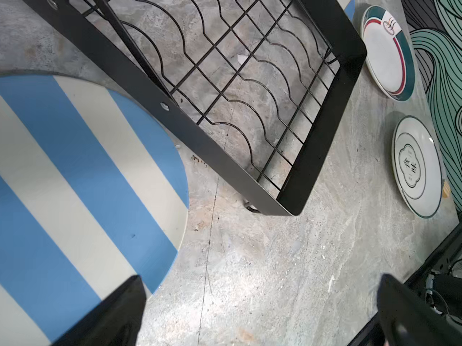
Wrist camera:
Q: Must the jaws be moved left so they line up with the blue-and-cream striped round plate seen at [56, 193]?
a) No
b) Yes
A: b
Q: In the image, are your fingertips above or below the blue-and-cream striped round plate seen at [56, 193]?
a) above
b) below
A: b
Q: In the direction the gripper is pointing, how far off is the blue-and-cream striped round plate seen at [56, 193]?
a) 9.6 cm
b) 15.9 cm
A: a
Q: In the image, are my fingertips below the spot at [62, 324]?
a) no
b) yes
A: a
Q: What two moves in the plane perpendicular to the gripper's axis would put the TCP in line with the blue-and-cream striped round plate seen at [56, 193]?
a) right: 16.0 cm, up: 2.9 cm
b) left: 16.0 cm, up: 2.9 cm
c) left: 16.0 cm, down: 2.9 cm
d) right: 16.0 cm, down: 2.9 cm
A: c
